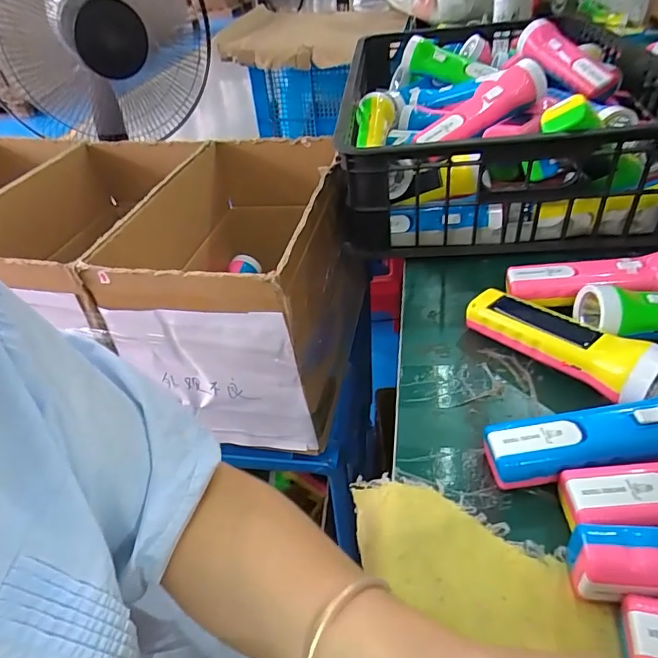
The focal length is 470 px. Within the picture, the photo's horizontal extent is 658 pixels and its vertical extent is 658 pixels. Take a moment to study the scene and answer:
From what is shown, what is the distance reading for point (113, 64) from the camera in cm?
81.3

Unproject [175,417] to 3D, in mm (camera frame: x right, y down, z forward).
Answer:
(-96, 55, 296)

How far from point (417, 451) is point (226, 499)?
15.4 centimetres

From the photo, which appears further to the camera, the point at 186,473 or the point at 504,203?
the point at 504,203

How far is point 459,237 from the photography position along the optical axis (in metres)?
0.545

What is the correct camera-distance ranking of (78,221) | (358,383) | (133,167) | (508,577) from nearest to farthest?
(508,577) → (133,167) → (78,221) → (358,383)

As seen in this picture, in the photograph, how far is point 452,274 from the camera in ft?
1.731

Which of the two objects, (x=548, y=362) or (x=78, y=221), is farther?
(x=78, y=221)

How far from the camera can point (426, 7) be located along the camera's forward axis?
1322 mm

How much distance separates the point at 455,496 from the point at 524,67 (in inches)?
19.50

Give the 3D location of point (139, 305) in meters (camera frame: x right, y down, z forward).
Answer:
(-0.189, -0.023, 0.470)

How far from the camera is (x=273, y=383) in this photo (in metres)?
0.497

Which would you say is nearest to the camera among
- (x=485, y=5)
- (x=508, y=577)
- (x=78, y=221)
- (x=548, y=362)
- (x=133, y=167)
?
(x=508, y=577)

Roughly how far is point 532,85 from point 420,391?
397 mm

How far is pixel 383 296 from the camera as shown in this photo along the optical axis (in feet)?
4.787

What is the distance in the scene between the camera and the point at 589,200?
0.496m

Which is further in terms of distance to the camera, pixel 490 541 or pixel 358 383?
pixel 358 383

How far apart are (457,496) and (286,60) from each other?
4.338 ft

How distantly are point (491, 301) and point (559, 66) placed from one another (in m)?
0.417

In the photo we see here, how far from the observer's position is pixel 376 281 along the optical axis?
1.439 m

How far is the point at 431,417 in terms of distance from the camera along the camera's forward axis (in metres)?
0.391

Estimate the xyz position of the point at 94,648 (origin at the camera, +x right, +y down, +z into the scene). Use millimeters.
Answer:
(-100, 136, 201)

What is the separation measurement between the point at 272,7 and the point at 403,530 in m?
2.146
